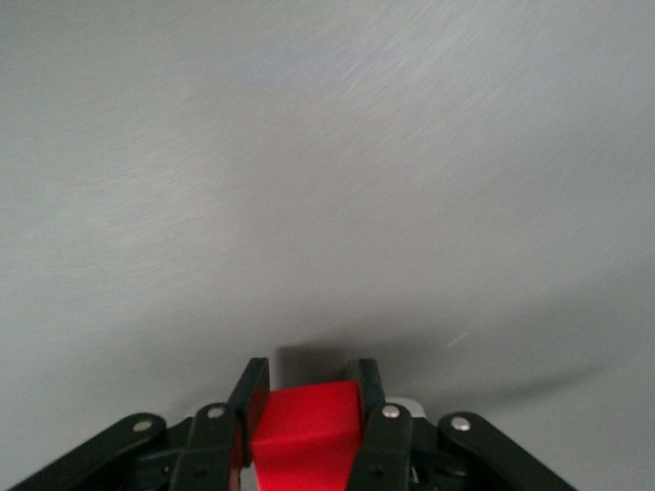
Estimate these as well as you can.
- Need depth of the spot at <126, 142> from the camera.
A: 15.9 centimetres
B: 2.7 centimetres
C: 8.8 centimetres
D: 4.9 centimetres
- A: 15.9 centimetres
- What distance separates the spot at <49, 172> from the camera?
A: 16.1 centimetres
B: 7.6 centimetres
- A: 16.1 centimetres
- camera to the spot at <113, 214> distance pls
A: 76.7 centimetres
B: 16.2 centimetres
C: 7.4 centimetres
D: 35.2 centimetres
- B: 16.2 centimetres
- How far is it from the spot at <49, 172> over to the spot at <496, 58>?
A: 18.4 centimetres
B: 9.9 centimetres
C: 5.3 centimetres
- A: 18.4 centimetres
- What's the range from the camera to the spot at <111, 131>?
A: 2.2 centimetres
B: 15.9 centimetres
C: 8.2 centimetres
D: 4.3 centimetres
- B: 15.9 centimetres
- does the spot at <496, 58> exceed 10 centimetres in distance from the camera
A: Yes
B: No
- A: Yes
